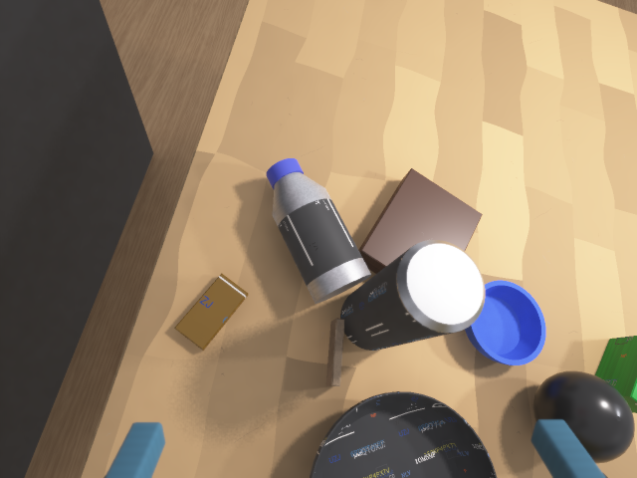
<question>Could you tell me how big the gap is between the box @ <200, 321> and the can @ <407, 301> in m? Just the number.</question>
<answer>0.08</answer>
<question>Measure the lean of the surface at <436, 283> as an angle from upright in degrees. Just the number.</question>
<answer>90</answer>
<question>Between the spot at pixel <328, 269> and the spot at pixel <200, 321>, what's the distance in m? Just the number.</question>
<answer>0.11</answer>
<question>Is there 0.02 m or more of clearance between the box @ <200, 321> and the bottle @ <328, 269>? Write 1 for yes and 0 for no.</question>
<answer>1</answer>
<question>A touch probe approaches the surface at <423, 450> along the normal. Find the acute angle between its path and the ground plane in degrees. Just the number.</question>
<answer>90</answer>
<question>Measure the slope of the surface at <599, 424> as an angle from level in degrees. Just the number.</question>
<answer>25</answer>
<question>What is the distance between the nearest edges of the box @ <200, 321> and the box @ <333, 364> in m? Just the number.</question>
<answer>0.07</answer>
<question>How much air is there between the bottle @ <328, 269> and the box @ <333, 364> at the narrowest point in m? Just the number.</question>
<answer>0.02</answer>
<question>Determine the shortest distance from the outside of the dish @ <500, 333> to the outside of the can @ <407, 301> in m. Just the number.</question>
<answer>0.05</answer>
